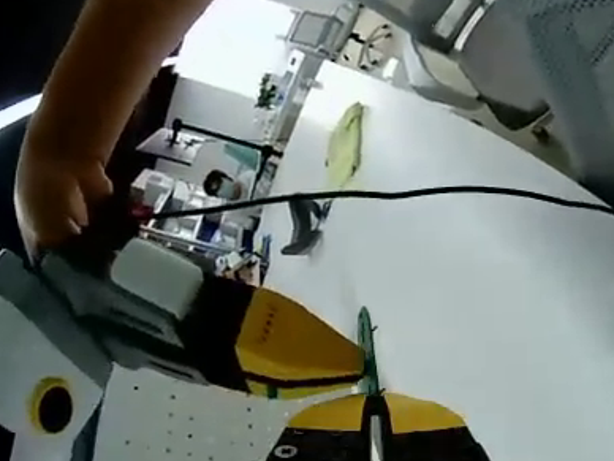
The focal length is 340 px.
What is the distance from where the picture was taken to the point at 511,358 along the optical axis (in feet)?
0.805

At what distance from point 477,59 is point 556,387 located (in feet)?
2.974

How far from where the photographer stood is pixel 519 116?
0.618 metres

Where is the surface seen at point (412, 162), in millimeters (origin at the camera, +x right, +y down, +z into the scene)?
(168, -111, 515)

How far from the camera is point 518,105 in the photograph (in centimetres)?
61.0

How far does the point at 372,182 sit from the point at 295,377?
570mm

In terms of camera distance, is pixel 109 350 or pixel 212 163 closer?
pixel 109 350

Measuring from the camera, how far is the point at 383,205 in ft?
1.886

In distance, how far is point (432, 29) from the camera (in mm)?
821

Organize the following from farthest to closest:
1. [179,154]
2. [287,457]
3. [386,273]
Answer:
[179,154]
[386,273]
[287,457]

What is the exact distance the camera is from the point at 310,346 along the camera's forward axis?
113 millimetres

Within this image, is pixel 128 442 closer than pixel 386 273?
Yes

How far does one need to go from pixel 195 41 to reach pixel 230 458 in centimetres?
600.5

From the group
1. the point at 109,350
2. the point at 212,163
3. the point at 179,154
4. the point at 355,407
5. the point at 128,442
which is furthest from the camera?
the point at 212,163

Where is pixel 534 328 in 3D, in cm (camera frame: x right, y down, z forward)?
(19.3, 8.6, 23.2)

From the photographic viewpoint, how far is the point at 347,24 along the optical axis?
10.373 ft

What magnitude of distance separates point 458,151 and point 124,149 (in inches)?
208.12

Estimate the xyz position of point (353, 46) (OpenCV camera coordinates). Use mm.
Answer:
(491, -2261, 3658)

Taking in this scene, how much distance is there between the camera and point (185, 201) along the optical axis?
456.8 cm

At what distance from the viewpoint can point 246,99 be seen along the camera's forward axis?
534.7 cm

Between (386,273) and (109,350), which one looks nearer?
(109,350)

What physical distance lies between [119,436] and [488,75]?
3.435 feet

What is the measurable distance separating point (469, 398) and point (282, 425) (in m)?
0.248
